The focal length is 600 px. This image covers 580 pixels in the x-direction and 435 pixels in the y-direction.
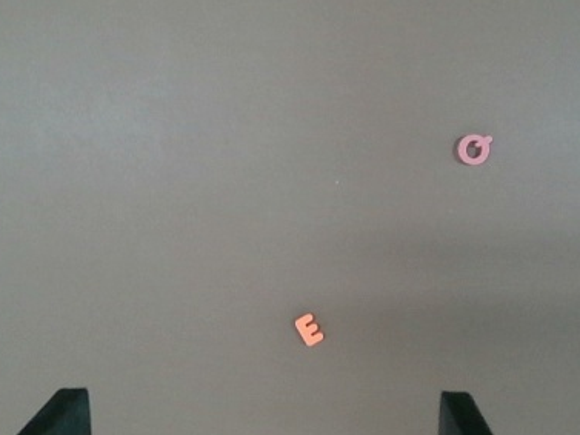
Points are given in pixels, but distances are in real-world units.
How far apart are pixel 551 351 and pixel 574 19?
14.28 inches

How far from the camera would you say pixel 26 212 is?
0.64 metres

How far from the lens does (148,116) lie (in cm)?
63.6

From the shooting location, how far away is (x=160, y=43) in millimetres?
630

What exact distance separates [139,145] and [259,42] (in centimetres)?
16.9

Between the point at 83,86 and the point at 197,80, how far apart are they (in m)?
0.12

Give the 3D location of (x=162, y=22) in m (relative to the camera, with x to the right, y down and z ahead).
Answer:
(-0.135, -0.207, 0.628)

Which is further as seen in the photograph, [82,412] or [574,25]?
[574,25]

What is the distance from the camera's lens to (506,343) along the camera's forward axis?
653 mm

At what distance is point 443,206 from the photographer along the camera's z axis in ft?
2.11

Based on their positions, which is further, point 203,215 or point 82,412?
point 203,215

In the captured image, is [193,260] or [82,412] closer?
[82,412]

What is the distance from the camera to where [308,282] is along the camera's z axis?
0.65 metres

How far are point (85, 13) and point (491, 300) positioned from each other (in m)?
0.54

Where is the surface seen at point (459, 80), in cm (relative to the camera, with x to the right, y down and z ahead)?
(18.2, -14.7, 63.2)

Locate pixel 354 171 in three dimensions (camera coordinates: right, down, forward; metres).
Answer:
(0.070, -0.050, 0.639)

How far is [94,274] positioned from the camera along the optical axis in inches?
25.55

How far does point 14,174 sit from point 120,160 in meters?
0.12

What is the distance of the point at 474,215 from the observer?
0.64 m

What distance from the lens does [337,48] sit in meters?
0.63

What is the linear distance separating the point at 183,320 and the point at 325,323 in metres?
0.15
